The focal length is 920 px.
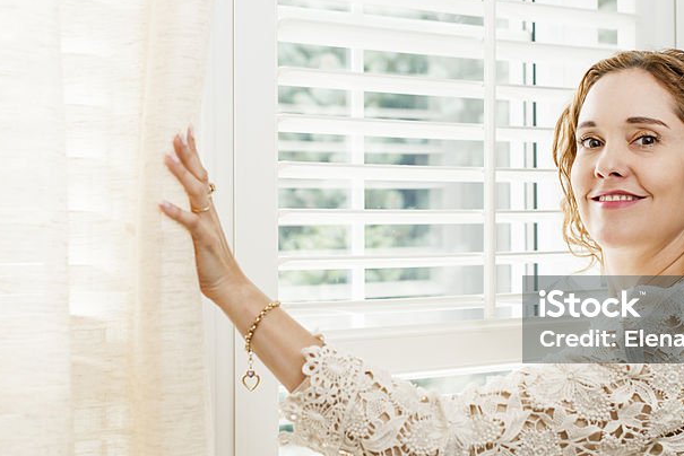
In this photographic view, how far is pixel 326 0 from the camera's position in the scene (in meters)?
1.24

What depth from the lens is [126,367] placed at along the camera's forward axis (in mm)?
1033

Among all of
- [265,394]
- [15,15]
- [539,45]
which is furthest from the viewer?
[539,45]

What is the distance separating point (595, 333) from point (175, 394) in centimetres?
59

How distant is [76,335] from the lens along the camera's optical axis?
3.33ft

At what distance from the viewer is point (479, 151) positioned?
1464 millimetres

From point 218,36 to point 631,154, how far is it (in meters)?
0.57

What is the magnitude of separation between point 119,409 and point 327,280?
1.38 feet

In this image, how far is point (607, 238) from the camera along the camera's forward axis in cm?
126

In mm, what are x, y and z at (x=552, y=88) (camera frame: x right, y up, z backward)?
(338, 225, -1450)

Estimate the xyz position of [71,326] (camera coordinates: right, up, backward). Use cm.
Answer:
(-29, -11, -101)

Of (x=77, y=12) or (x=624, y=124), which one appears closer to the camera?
(x=77, y=12)

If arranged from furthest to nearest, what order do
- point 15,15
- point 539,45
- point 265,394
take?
point 539,45, point 265,394, point 15,15

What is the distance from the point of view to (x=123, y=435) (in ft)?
3.42

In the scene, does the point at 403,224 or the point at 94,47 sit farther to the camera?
the point at 403,224

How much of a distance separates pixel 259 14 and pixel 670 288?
65 cm

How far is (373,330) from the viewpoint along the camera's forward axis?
51.1 inches

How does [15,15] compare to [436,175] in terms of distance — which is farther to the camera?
[436,175]

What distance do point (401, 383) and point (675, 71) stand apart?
60 centimetres

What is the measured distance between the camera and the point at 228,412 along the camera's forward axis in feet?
3.92

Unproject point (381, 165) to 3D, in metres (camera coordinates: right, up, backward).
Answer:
(0.06, 0.09, -1.29)

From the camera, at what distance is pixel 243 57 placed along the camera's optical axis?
1187mm

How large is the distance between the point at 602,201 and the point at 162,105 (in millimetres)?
612
